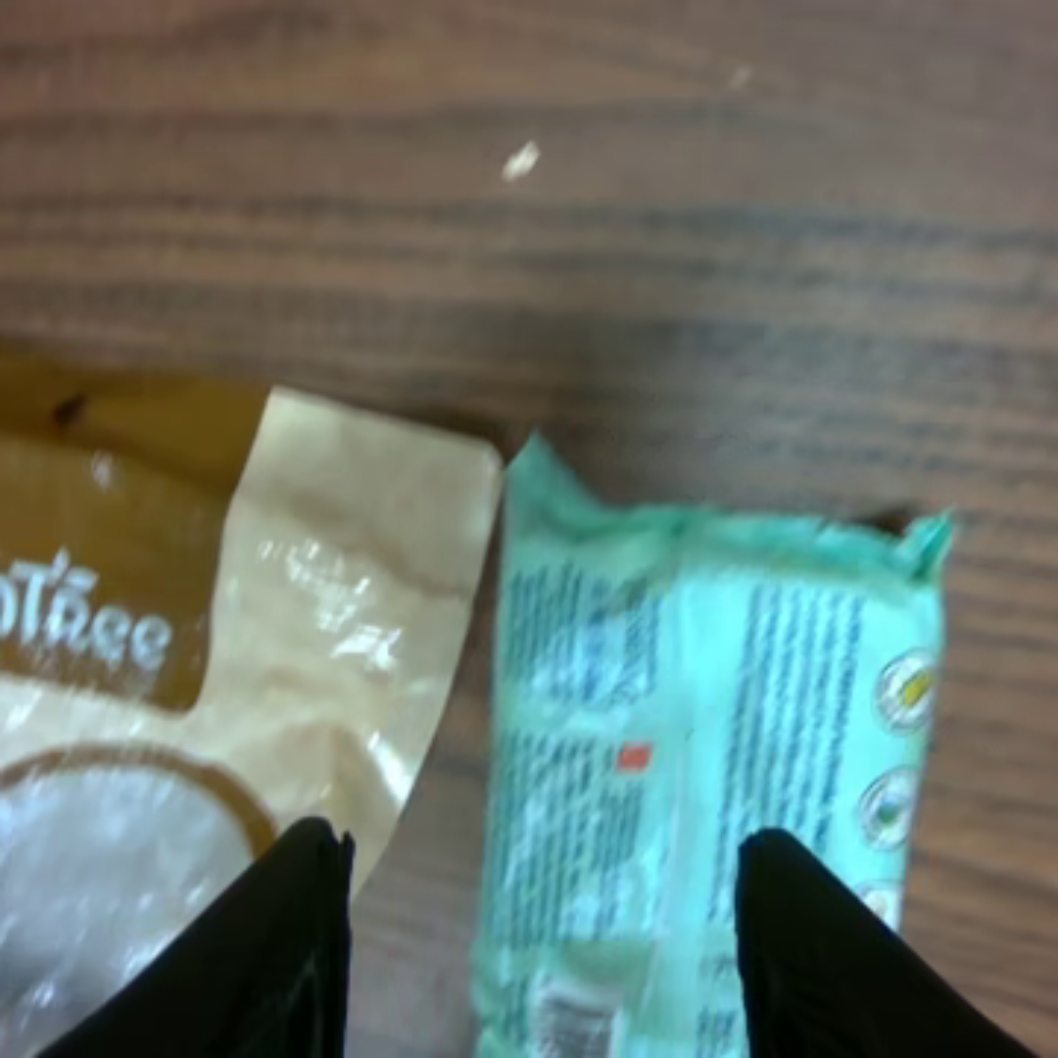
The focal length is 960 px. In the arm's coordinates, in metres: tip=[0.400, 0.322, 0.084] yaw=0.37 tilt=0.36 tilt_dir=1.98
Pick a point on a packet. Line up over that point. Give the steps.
Packet: pixel (715, 636)
Going straight down, the gripper lands at: (575, 706)
Error right in the image ≈ 0.022 m
Error up in the image ≈ 0.013 m
Image right, in the arm's axes = (cos(yaw), sin(yaw)) = (cos(0.37), sin(0.37)) = (0.932, 0.362)
Image up, in the arm's axes = (-sin(yaw), cos(yaw)) = (-0.362, 0.932)
Move = error right × image right + error up × image up = 0.022 × (0.932, 0.362) + 0.013 × (-0.362, 0.932) = (0.016, 0.020) m
Goal = tip + move = (0.400, 0.322) + (0.016, 0.020) = (0.416, 0.342) m
Length of the move = √(0.016² + 0.020²) = 0.026 m
Lined up already (within 0.02 m)? 0.026 ≥ 0.02, so no
